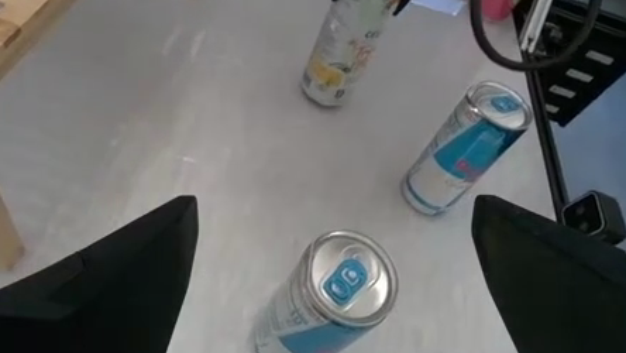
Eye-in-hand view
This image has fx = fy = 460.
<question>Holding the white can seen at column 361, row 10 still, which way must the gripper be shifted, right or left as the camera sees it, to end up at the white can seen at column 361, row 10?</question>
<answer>right</answer>
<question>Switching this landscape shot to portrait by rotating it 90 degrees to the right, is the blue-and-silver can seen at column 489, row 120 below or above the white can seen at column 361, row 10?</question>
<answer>below</answer>
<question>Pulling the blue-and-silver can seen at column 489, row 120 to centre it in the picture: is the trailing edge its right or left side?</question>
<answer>right</answer>
